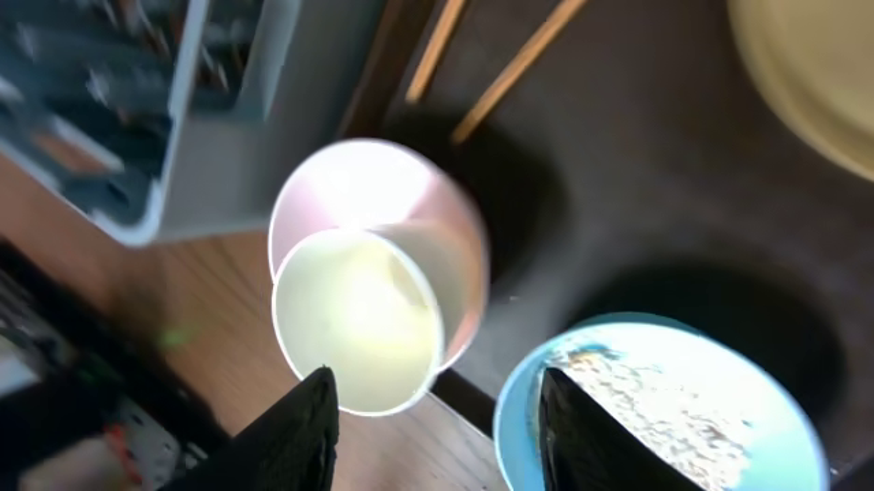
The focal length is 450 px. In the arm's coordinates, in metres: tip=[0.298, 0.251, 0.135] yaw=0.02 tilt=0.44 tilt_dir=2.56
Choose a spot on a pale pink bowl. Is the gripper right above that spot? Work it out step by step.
Pale pink bowl: pixel (365, 186)
Going straight down, the gripper lands at: (536, 262)
Offset right in the picture ≈ -0.087 m
Offset up in the picture ≈ 0.038 m
Picture right, in the arm's axes = (cos(yaw), sin(yaw)) = (cos(0.02), sin(0.02)) = (1.000, 0.020)
Picture up, in the arm's axes = (-sin(yaw), cos(yaw)) = (-0.020, 1.000)
Move = offset right · picture right + offset up · picture up = -0.087 · (1.000, 0.020) + 0.038 · (-0.020, 1.000) = (-0.088, 0.036) m
Goal = tip + move = (0.298, 0.251) + (-0.088, 0.036) = (0.210, 0.287) m
Length of the move = √((-0.088)² + 0.036²) = 0.095 m
Lined up (within 0.02 m)? 0.095 ≥ 0.02, so no
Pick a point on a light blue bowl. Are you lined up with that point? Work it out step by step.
Light blue bowl: pixel (787, 457)
Going straight down, the gripper lands at: (536, 262)
Offset right in the picture ≈ 0.108 m
Offset up in the picture ≈ -0.065 m
Picture right, in the arm's axes = (cos(yaw), sin(yaw)) = (cos(0.02), sin(0.02)) = (1.000, 0.020)
Picture up, in the arm's axes = (-sin(yaw), cos(yaw)) = (-0.020, 1.000)
Move = offset right · picture right + offset up · picture up = 0.108 · (1.000, 0.020) + (-0.065) · (-0.020, 1.000) = (0.109, -0.063) m
Goal = tip + move = (0.298, 0.251) + (0.109, -0.063) = (0.407, 0.188) m
Length of the move = √(0.109² + (-0.063)²) = 0.126 m
Lined up (within 0.02 m)? 0.126 ≥ 0.02, so no
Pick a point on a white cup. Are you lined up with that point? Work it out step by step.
White cup: pixel (357, 307)
Going straight down, the gripper lands at: (536, 262)
Offset right in the picture ≈ -0.067 m
Offset up in the picture ≈ -0.013 m
Picture right, in the arm's axes = (cos(yaw), sin(yaw)) = (cos(0.02), sin(0.02)) = (1.000, 0.020)
Picture up, in the arm's axes = (-sin(yaw), cos(yaw)) = (-0.020, 1.000)
Move = offset right · picture right + offset up · picture up = -0.067 · (1.000, 0.020) + (-0.013) · (-0.020, 1.000) = (-0.067, -0.014) m
Goal = tip + move = (0.298, 0.251) + (-0.067, -0.014) = (0.231, 0.237) m
Length of the move = √((-0.067)² + (-0.014)²) = 0.068 m
Lined up (within 0.02 m)? 0.068 ≥ 0.02, so no
